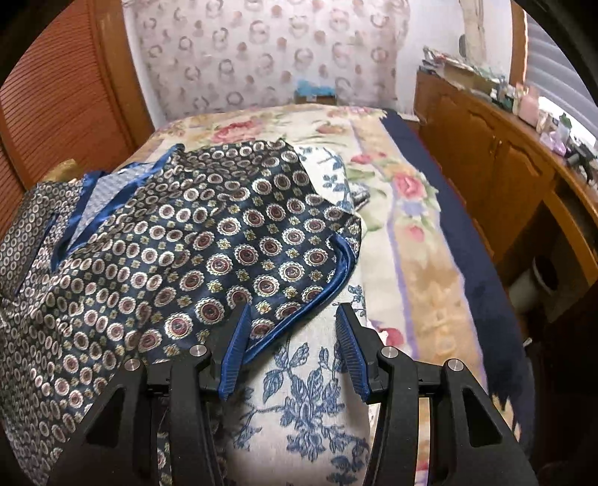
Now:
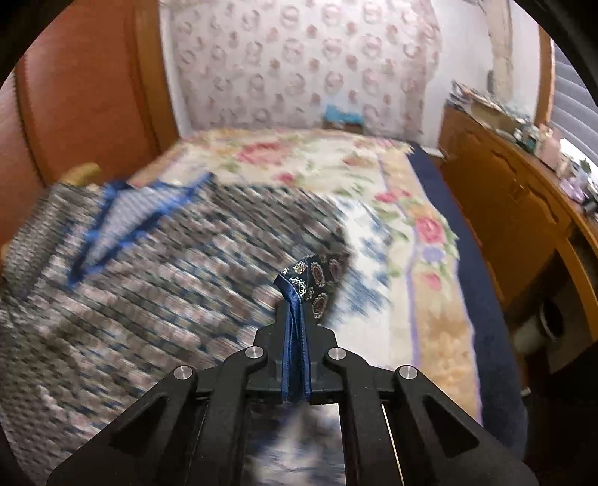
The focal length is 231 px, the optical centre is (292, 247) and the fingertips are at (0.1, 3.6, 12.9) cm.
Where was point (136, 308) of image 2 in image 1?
[113, 266]
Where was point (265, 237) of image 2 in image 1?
[226, 182]
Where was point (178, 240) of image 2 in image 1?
[148, 201]
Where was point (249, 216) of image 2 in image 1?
[212, 170]
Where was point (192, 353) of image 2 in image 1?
[166, 293]
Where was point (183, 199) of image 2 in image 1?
[154, 169]
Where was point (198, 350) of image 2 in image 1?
[170, 288]
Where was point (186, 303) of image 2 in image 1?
[156, 250]
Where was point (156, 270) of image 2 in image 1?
[130, 229]
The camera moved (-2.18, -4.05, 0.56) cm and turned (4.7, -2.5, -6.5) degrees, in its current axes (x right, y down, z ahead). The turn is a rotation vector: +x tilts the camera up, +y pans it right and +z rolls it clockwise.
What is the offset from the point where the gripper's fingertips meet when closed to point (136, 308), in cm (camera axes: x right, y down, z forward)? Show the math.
In image 1: (113, 266)
Lens distortion: too large to triangulate
Depth ≈ 16.1 cm
Right of the camera ≈ -13.5 cm
Down from the camera ≈ 5.3 cm
From the fingertips = (right, down, depth) - fingertips = (-13.5, 5.3, 16.1) - (0.1, 3.6, 12.9) = (-13.6, 1.7, 3.2) cm
Between the fingers? no
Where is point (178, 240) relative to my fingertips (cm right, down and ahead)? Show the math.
In image 1: (148, 201)
Lens distortion: too large to triangulate
Depth ≈ 21.6 cm
Right of the camera ≈ -11.7 cm
Down from the camera ≈ -0.8 cm
From the fingertips = (right, down, depth) - fingertips = (-11.7, -0.8, 21.6) - (0.1, 3.6, 12.9) = (-11.8, -4.4, 8.7) cm
Between the fingers? no
